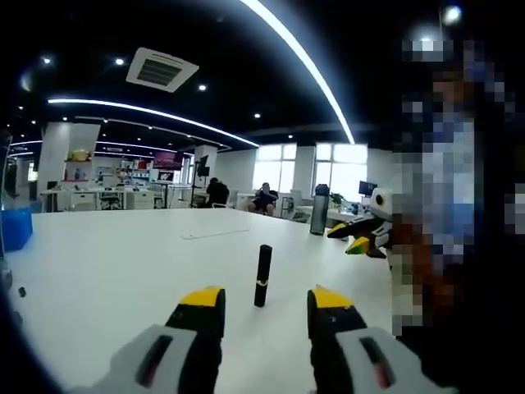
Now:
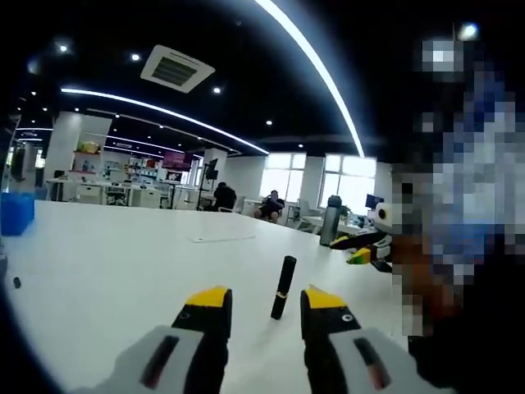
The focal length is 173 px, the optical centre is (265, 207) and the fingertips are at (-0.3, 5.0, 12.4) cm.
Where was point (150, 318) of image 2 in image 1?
[145, 317]
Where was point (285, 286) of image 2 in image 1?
[266, 274]
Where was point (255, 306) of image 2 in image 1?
[247, 298]
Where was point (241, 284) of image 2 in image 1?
[234, 277]
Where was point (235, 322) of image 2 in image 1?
[227, 320]
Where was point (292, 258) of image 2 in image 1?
[268, 246]
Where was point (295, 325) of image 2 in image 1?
[285, 316]
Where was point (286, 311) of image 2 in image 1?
[269, 298]
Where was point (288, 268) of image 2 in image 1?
[266, 257]
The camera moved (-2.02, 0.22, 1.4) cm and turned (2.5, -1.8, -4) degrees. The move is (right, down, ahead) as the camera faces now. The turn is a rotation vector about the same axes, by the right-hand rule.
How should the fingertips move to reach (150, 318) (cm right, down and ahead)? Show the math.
In image 1: (145, 317)
Lens distortion: too large to triangulate
Estimated depth ~ 15.1 cm
Right of the camera ~ -14.8 cm
Down from the camera ~ 14.4 cm
From the fingertips = (right, down, depth) - fingertips = (-14.8, 14.4, 15.1) - (-0.3, 5.0, 12.4) = (-14.5, 9.4, 2.7) cm
Would closing now pinch that exact spot? no
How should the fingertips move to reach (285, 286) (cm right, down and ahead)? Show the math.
In image 1: (266, 274)
Lens distortion: too large to triangulate
Estimated depth ~ 21.5 cm
Right of the camera ~ 2.7 cm
Down from the camera ~ 10.6 cm
From the fingertips = (right, down, depth) - fingertips = (2.7, 10.6, 21.5) - (-0.3, 5.0, 12.4) = (3.0, 5.6, 9.1) cm
Would closing now pinch that exact spot? no
